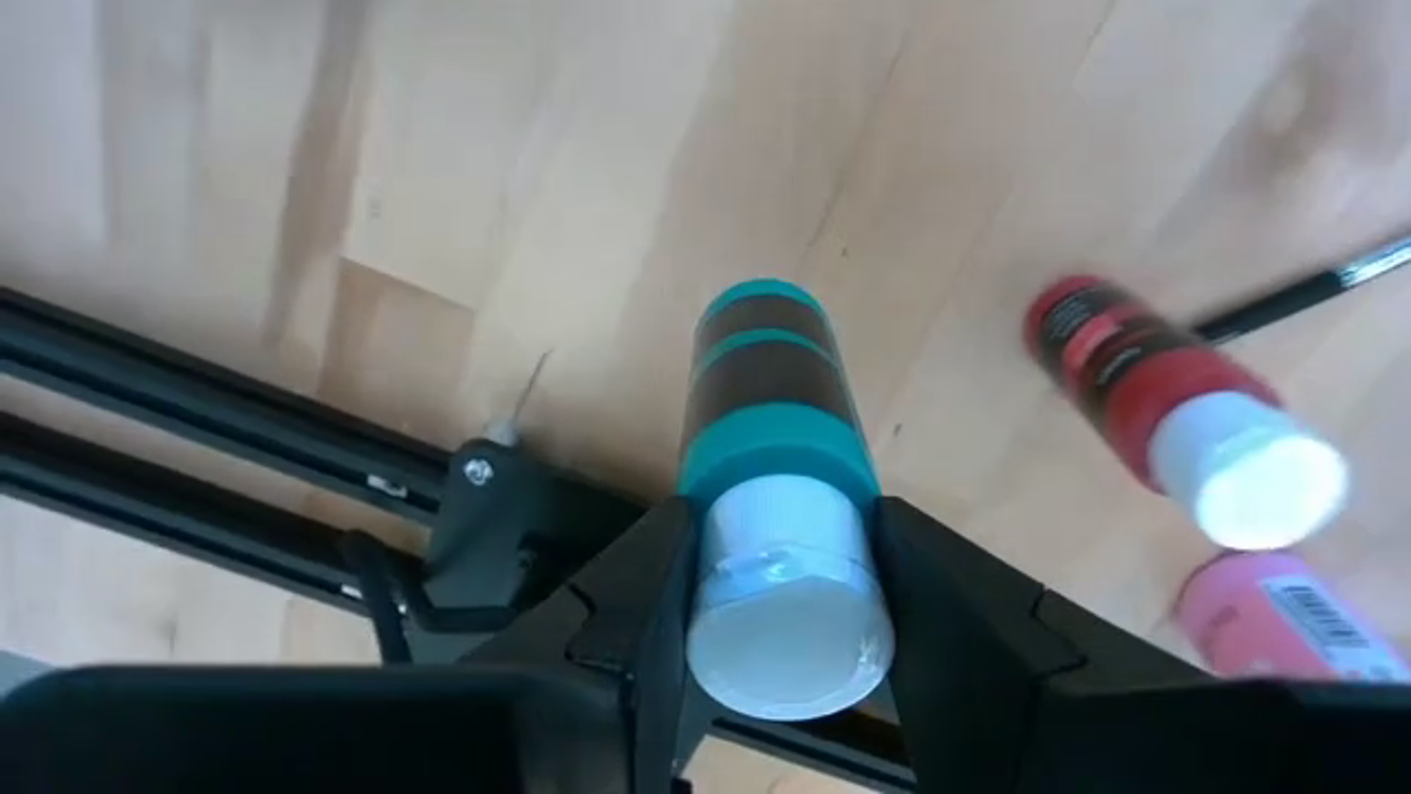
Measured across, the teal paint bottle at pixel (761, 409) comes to 26 mm.
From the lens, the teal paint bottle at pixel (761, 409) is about 113 mm away.
